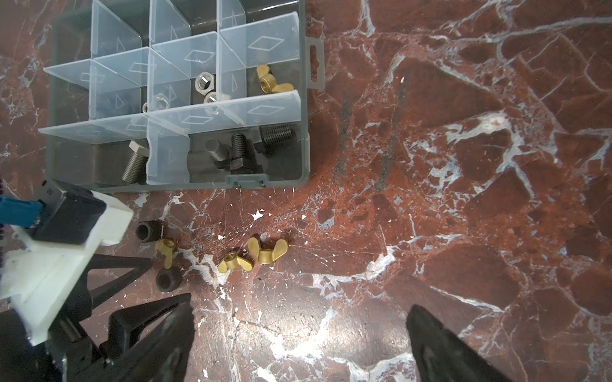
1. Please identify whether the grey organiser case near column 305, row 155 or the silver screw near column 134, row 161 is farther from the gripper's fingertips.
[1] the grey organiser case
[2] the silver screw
2
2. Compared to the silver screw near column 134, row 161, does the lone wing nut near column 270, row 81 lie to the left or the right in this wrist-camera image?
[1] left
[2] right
2
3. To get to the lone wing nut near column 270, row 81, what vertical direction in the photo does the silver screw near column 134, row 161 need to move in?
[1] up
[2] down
1
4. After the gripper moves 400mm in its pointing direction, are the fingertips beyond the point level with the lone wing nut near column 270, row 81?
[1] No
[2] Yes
2
